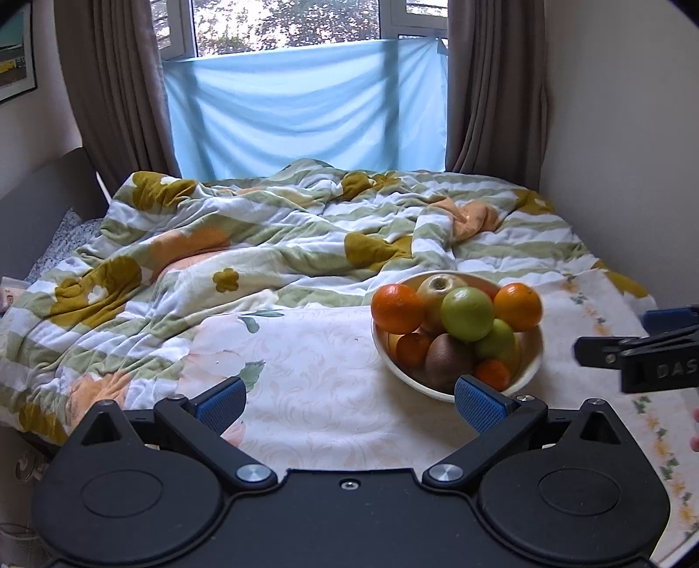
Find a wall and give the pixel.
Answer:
[620,153]

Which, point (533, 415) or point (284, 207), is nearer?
point (533, 415)

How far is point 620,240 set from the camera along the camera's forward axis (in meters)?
0.79

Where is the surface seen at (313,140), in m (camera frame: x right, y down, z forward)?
(-0.172, -0.764, 1.368)

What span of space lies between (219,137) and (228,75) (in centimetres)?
31.3

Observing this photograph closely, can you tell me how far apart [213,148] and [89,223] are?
2.255 feet

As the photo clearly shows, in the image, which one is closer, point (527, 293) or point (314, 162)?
point (527, 293)

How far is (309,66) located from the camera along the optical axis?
1.14 meters

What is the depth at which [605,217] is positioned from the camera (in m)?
0.85

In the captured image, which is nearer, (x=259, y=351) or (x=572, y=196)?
(x=259, y=351)

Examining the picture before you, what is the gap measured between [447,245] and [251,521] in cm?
85.1

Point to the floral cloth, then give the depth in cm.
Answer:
(315,375), 34.7 cm

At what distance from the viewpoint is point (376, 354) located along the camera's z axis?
0.36m

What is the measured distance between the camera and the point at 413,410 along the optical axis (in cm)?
30.9

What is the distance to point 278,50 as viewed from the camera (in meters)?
1.07

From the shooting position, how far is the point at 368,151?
4.661 feet

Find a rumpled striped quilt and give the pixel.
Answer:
(261, 244)

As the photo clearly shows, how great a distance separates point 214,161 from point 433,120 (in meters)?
1.07

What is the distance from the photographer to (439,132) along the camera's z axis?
4.510ft

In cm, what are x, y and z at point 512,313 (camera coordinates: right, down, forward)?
(17.5, 0.8, 32.0)
